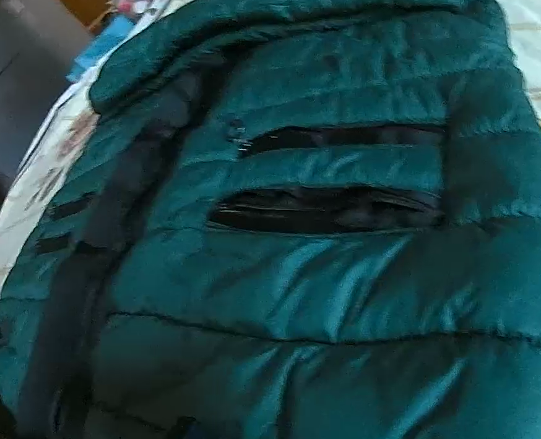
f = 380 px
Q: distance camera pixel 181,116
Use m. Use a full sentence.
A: The z-distance from the camera to pixel 181,116 is 0.289 m.
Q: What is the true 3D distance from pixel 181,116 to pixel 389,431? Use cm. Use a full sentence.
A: Between pixel 181,116 and pixel 389,431, the distance is 26.8 cm.
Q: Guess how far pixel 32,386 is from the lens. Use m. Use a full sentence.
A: From where the picture was taken, pixel 32,386 is about 0.180 m away.
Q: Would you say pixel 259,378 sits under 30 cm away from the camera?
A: yep
